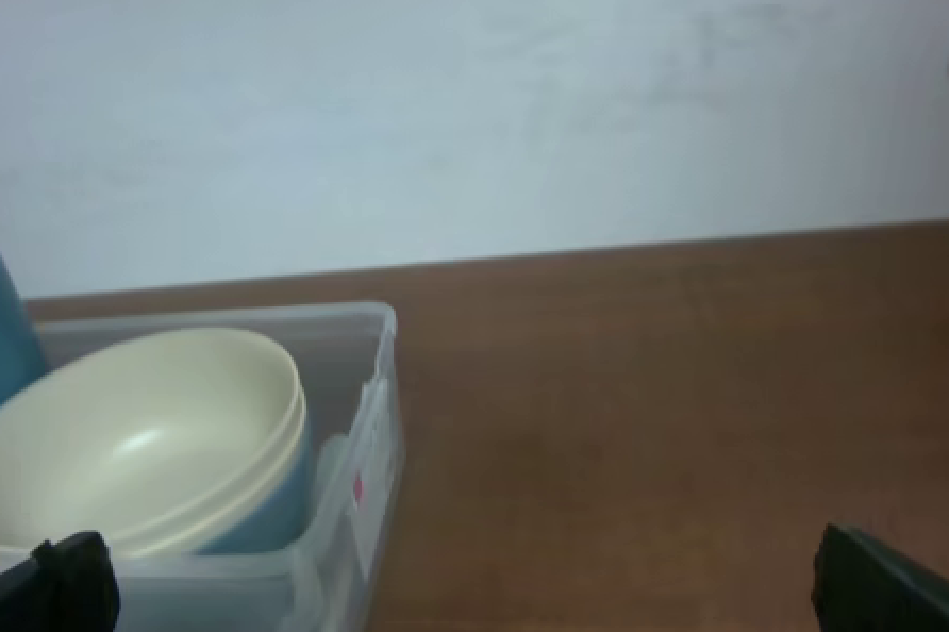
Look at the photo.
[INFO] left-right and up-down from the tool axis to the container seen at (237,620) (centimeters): left by 8.4, down by 15.1
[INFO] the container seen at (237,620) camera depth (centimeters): 27.2
